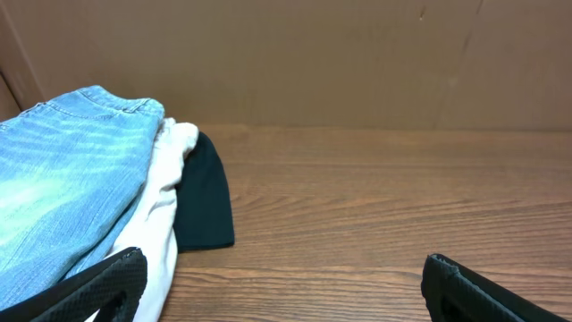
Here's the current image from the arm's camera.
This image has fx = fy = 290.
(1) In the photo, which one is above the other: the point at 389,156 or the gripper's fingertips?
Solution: the point at 389,156
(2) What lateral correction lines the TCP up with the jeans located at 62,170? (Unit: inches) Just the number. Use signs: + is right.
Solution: -10.3
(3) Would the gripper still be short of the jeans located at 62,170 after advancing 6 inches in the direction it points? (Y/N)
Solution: Y
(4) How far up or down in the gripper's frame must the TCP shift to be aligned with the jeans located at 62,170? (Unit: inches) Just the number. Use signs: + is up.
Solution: -3.3
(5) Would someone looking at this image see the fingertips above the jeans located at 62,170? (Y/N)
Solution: N
